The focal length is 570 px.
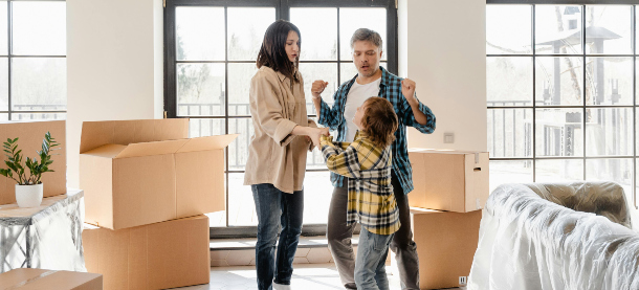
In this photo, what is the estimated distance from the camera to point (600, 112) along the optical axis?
3.95 meters

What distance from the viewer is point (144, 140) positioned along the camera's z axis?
3000 millimetres

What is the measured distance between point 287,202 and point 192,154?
0.92m

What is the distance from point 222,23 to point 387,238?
215cm

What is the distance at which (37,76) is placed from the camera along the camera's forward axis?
3.65 m

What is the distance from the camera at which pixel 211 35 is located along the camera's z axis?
371 cm

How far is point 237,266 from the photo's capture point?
11.5 ft

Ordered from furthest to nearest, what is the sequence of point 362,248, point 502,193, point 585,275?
point 502,193
point 362,248
point 585,275

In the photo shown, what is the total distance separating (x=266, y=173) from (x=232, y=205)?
163 cm

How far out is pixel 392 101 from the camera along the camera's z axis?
8.25 feet

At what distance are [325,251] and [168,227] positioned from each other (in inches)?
39.7

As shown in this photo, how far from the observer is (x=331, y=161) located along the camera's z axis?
200 centimetres

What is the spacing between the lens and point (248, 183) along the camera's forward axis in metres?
2.29

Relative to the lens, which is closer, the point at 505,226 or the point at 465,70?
the point at 505,226

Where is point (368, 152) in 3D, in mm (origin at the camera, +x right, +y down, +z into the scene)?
(173, 26, 2011)

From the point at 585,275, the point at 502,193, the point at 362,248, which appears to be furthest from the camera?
the point at 502,193

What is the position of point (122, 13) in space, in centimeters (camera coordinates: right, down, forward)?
(-118, -79, 345)

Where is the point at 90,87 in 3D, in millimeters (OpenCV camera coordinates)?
(-1368, -344, 3433)

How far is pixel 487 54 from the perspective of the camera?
3868 millimetres

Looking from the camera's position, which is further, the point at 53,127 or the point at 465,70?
the point at 465,70

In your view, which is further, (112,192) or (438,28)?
(438,28)

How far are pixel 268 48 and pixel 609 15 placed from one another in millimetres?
2802

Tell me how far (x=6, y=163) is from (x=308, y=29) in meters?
2.18
